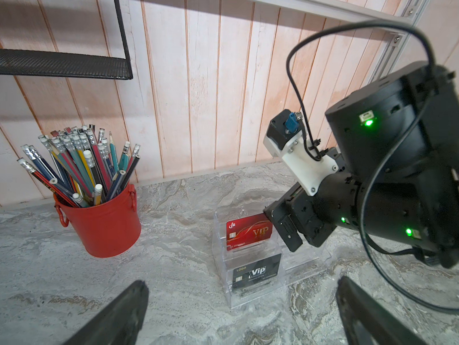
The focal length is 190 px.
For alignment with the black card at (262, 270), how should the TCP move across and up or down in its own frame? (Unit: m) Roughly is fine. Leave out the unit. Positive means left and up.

-0.03, -0.18

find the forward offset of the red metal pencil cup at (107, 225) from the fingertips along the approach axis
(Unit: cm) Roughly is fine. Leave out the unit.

16

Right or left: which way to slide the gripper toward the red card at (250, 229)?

right

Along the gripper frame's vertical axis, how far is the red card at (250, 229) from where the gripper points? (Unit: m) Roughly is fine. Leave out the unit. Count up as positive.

-0.13

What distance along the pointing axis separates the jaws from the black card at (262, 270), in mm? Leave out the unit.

154

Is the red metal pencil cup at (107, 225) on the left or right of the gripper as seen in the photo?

left

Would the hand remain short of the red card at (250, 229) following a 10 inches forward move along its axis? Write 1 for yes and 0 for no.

0

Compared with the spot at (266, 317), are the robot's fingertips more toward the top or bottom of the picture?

top

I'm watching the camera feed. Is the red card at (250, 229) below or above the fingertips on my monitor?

above

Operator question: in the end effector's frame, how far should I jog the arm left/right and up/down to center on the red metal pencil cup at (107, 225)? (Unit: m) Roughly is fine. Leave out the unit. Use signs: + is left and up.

0.20, -0.10

